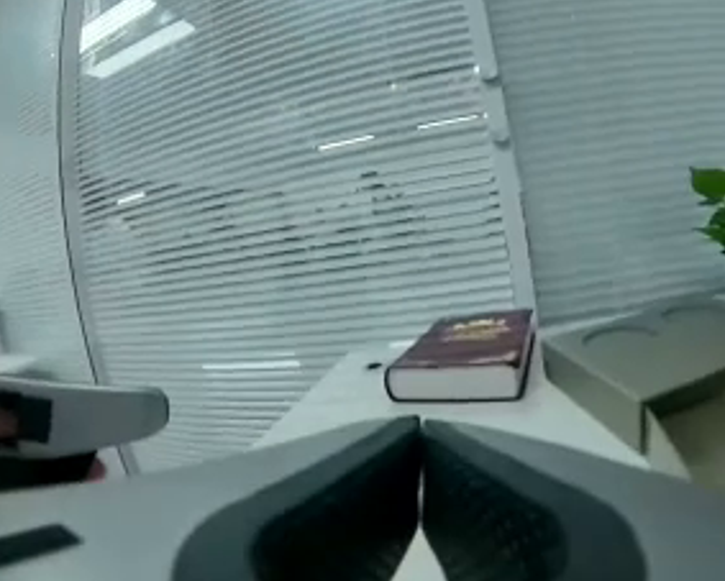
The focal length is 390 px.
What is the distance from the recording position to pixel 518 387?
15.13 inches

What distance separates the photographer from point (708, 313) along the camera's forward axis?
1.088ft

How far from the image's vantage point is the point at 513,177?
1.842 feet

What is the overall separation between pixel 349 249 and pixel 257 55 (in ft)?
1.409

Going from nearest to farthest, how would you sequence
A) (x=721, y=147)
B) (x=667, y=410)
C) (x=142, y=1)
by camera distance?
(x=667, y=410) → (x=721, y=147) → (x=142, y=1)

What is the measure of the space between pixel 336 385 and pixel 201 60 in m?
0.705

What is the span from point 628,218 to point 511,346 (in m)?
0.338

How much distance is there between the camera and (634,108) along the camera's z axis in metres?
0.490

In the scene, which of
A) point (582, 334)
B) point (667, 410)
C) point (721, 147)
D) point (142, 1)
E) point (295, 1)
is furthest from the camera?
point (142, 1)

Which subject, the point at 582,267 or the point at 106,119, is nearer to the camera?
the point at 582,267

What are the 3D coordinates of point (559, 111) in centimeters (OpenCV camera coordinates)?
(31.8, -29.2, 53.3)

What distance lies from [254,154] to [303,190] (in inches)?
5.01

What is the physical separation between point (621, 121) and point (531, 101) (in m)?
0.157

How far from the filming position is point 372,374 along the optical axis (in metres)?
0.567

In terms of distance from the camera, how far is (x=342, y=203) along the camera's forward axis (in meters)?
0.675

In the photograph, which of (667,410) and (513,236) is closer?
(667,410)

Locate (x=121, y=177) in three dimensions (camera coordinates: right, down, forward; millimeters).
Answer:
(-571, -245, 837)

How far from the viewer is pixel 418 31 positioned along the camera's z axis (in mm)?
578

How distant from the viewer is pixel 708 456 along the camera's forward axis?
0.649 feet

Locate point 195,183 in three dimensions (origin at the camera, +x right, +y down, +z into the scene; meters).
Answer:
(-0.348, -0.212, 0.767)

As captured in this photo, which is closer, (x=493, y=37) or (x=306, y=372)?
(x=493, y=37)

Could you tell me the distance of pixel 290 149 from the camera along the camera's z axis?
68.9 cm

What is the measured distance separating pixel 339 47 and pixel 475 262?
46.2 centimetres
